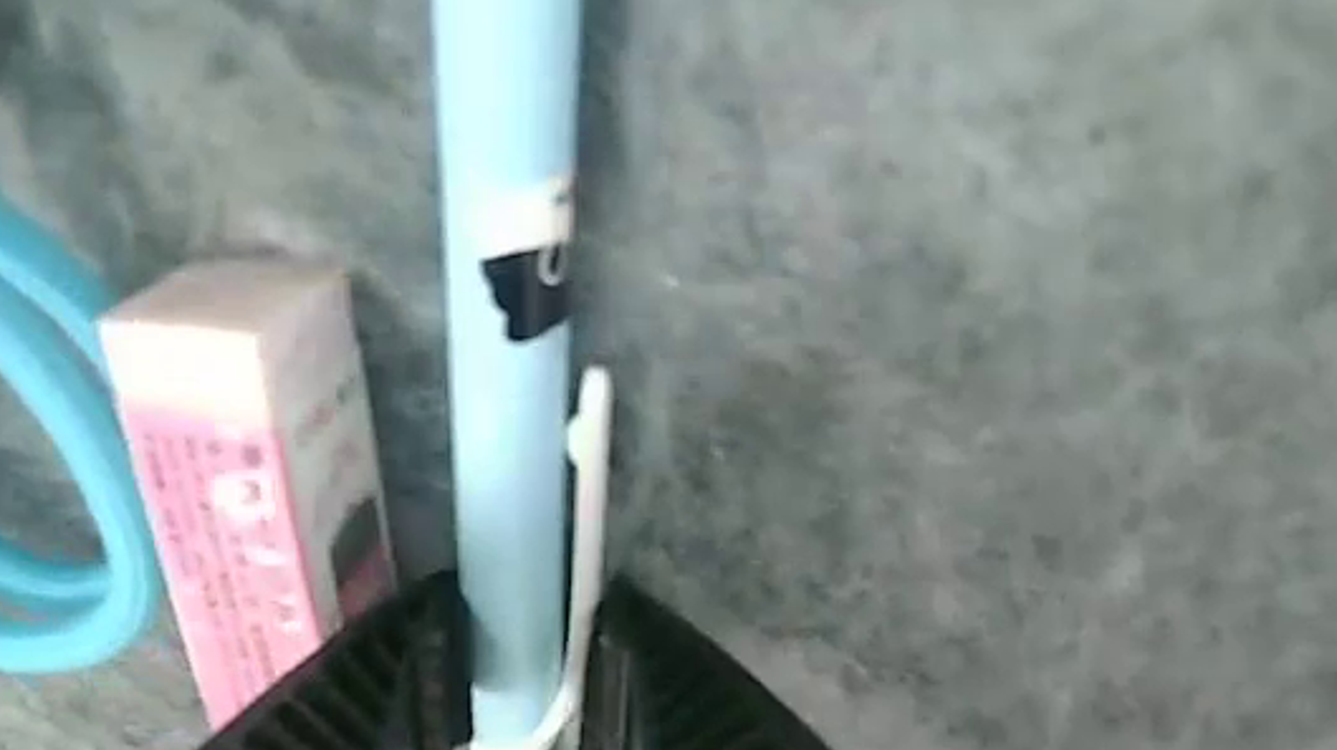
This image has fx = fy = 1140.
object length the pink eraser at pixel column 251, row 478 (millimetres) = 38
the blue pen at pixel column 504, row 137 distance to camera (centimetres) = 8.4
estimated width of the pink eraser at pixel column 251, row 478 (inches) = 0.8
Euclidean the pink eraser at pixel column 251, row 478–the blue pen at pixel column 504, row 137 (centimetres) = 3.7
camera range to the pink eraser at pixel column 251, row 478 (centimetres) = 9.8
